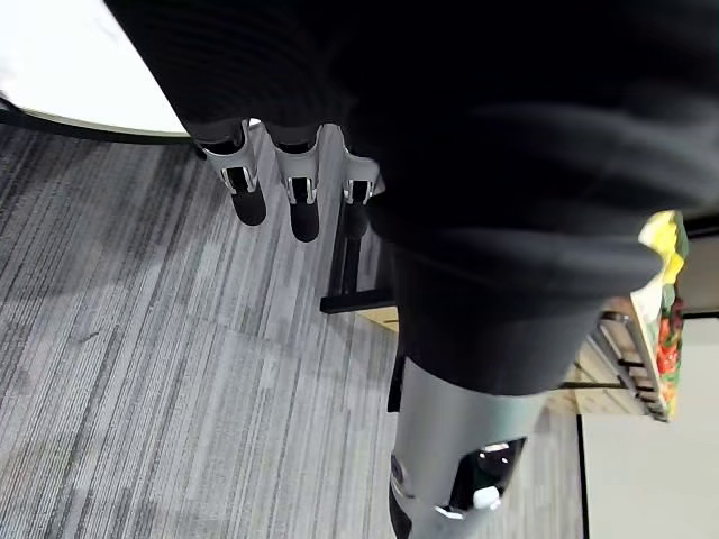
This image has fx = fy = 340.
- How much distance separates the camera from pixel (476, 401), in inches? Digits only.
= 2.8
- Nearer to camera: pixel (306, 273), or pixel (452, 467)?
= pixel (452, 467)
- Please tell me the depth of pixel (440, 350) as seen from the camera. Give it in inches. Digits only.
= 2.7
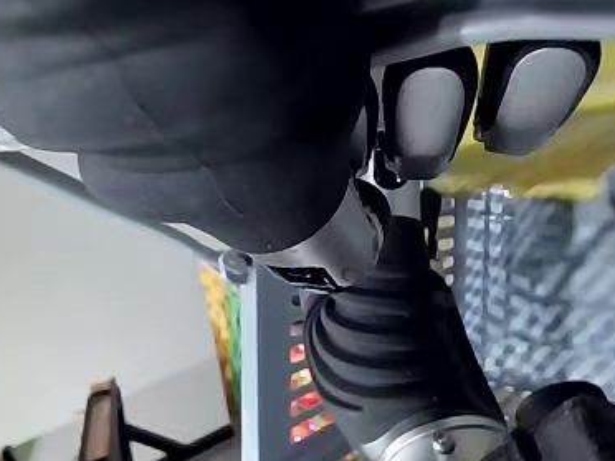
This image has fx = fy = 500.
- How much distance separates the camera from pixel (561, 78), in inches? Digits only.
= 3.7
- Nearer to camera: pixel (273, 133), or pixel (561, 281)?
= pixel (273, 133)
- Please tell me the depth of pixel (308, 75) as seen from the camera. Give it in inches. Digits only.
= 2.5
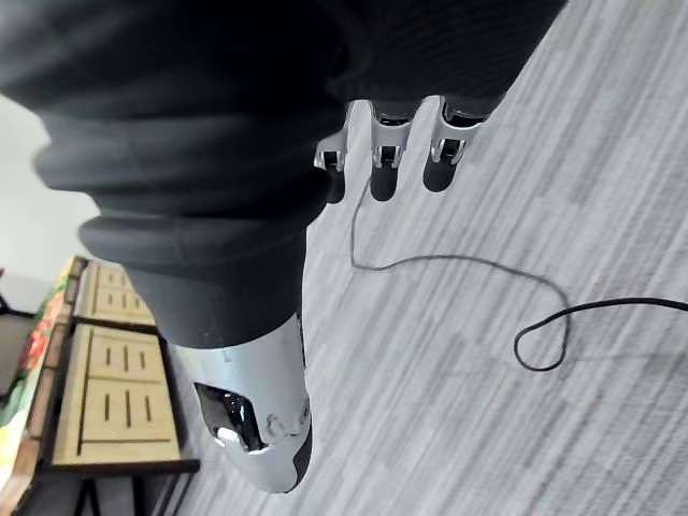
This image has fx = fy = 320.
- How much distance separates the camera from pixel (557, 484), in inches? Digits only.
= 20.4
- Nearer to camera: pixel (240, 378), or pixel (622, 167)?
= pixel (240, 378)
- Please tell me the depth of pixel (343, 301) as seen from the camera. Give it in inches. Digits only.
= 42.3
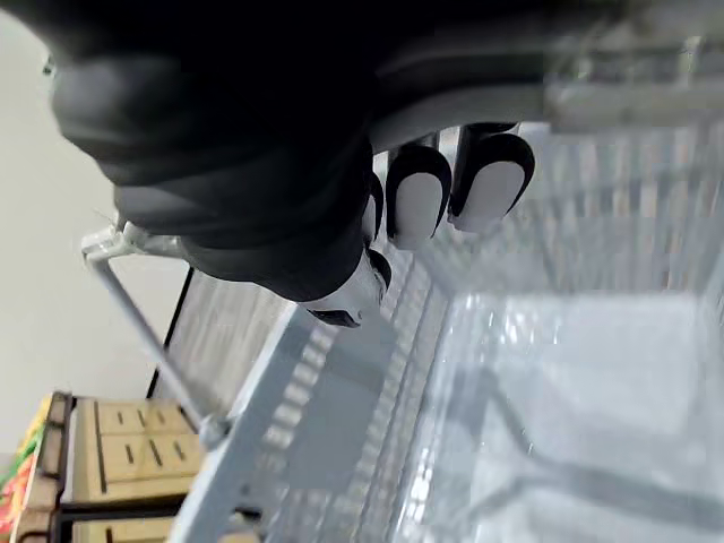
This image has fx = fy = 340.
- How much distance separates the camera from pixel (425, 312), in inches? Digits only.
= 13.3
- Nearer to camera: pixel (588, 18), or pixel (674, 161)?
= pixel (588, 18)
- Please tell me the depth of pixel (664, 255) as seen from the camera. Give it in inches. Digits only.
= 9.1
